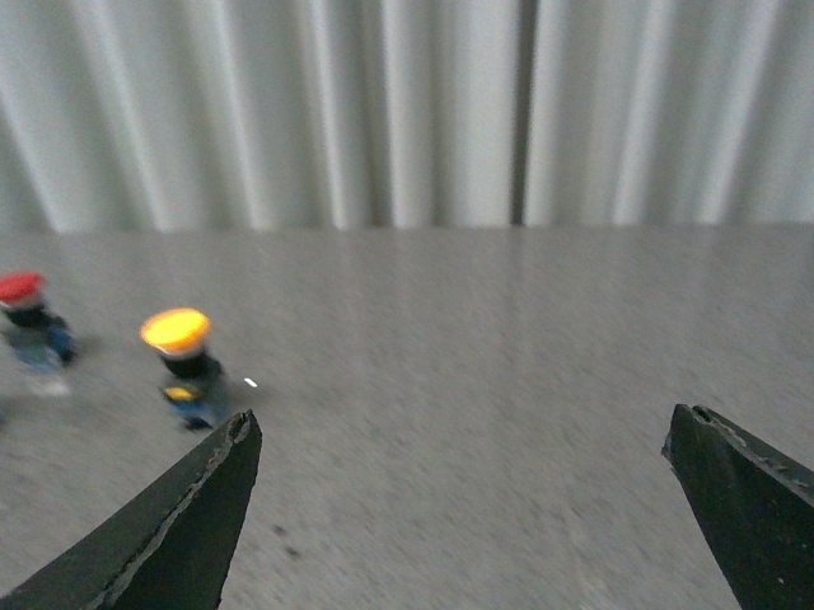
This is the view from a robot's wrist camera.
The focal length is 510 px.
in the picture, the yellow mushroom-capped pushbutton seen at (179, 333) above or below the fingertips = above
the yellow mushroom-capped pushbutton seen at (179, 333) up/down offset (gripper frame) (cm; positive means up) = -9
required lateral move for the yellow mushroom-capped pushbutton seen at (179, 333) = left
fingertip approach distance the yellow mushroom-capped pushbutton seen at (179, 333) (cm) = 18
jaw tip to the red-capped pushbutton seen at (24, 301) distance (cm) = 41
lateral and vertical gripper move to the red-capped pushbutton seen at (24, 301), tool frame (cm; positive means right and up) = [-30, -12]
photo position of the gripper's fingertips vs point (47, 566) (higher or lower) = higher
